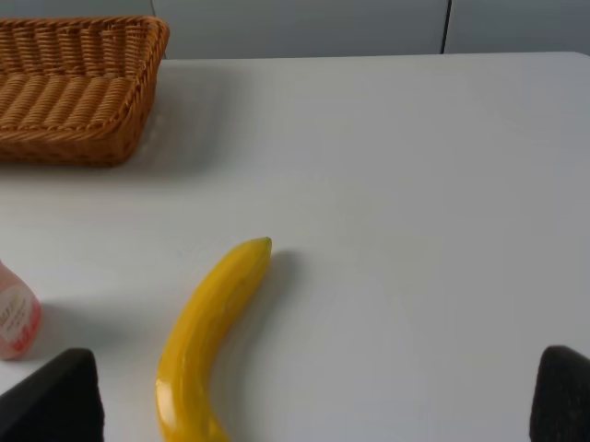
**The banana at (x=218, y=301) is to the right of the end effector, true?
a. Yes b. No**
b

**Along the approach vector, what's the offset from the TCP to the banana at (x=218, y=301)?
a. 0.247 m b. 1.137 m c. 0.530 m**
a

